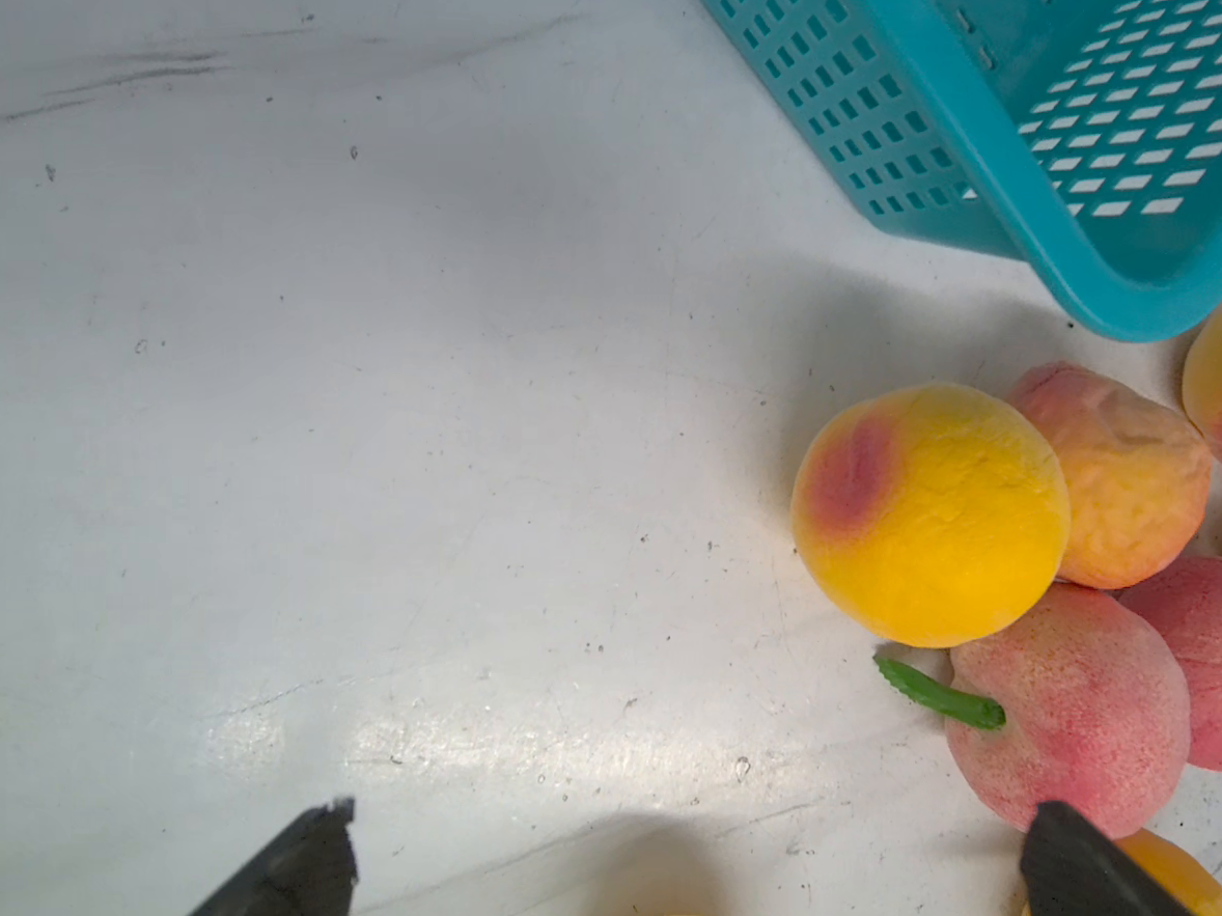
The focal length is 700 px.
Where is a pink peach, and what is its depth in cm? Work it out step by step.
Location: (1083, 674)
Edge pixels: (971, 787), (1172, 659)
Span in the image = √((1172 − 971)² + (787 − 659)²) = 238 px
Actual span ≈ 7.7 cm
Distance = focal length × actual span ÷ span in the image = 700 × 7.7 ÷ 238 = 22.6 cm
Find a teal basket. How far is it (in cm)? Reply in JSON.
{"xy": [1096, 112], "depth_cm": 23.0}
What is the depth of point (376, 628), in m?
0.212
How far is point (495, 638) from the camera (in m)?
0.223
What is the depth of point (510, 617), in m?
0.224
